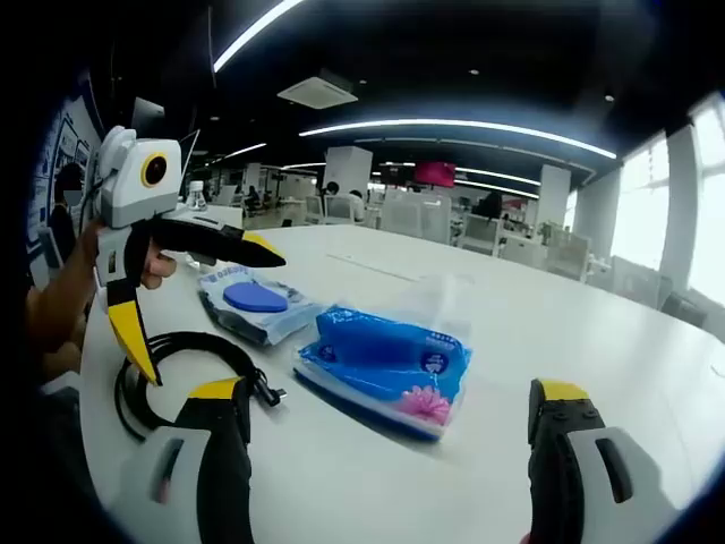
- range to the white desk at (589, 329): 0.35 metres.
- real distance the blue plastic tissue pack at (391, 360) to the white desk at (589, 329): 0.44 metres.
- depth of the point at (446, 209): 1.58 metres.
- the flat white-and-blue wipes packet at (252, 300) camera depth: 0.27 metres.
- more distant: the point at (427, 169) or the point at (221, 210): The point at (427, 169).
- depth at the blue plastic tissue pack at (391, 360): 0.18 metres.
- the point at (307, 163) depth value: 4.93 metres.
